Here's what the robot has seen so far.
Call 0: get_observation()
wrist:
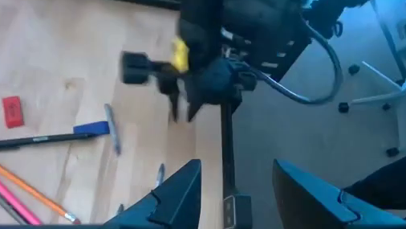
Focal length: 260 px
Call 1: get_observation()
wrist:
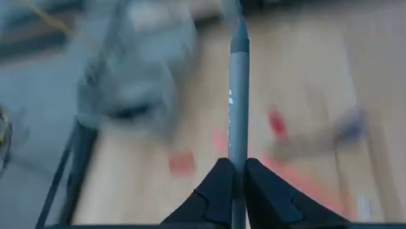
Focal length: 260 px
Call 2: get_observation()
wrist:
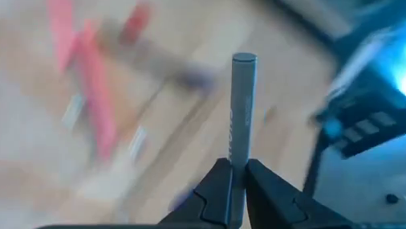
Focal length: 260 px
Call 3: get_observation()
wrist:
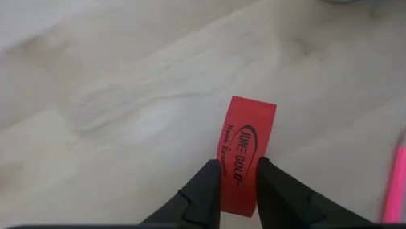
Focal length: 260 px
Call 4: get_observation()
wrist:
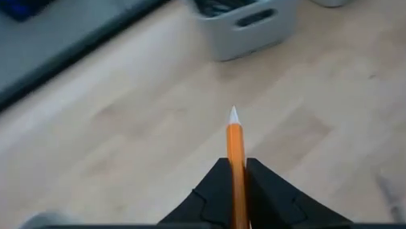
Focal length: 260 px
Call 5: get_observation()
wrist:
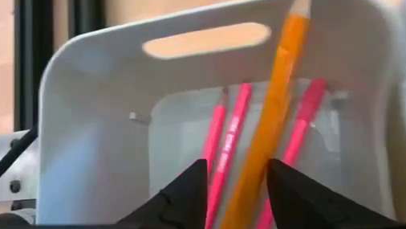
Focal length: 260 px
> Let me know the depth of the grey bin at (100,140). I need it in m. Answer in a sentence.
The camera is 0.147 m from the grey bin at (100,140).
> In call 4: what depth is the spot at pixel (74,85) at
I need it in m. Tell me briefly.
Around 0.399 m.
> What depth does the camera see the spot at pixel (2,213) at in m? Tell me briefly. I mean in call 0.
About 0.329 m from the camera.
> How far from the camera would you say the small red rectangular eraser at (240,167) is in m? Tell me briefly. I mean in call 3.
About 0.102 m from the camera.
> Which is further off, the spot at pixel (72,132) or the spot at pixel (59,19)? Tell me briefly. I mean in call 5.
Probably the spot at pixel (59,19).
